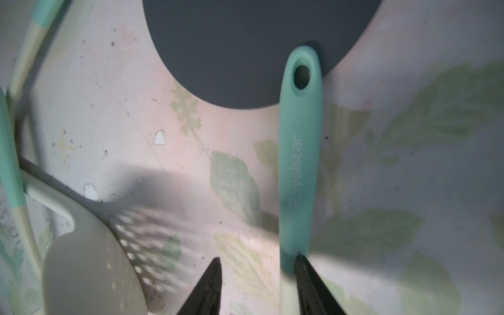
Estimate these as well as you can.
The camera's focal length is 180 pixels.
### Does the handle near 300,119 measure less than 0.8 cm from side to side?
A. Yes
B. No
B. No

